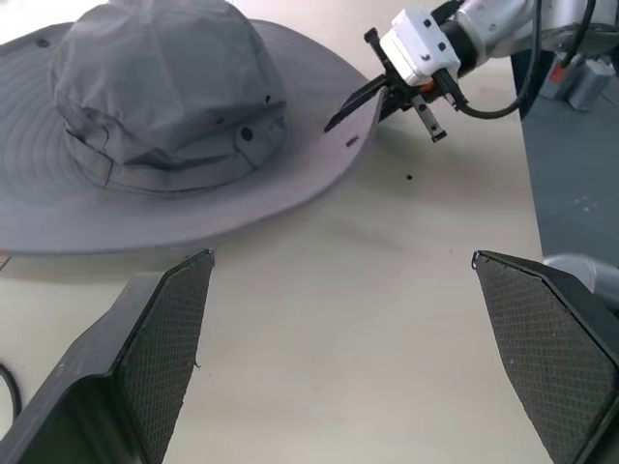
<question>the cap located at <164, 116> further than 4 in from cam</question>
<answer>Yes</answer>
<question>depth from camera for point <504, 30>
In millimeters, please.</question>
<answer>About 281 mm.</answer>
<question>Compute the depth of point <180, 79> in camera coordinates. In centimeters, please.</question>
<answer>Maybe 20.6 cm.</answer>
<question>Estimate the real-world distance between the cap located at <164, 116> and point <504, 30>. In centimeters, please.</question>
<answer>Best guess: 25.2 cm.</answer>
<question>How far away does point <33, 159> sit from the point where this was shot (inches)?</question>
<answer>I'd estimate 9.4 in.</answer>
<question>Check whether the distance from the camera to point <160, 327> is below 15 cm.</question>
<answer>Yes</answer>
